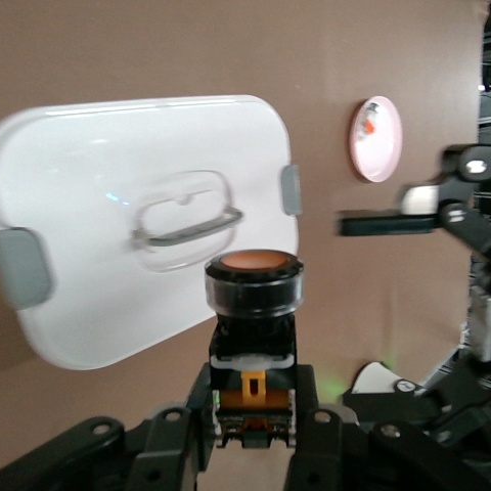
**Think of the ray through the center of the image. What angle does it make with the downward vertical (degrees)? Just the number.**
40

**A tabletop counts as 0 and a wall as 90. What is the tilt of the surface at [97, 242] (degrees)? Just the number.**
0

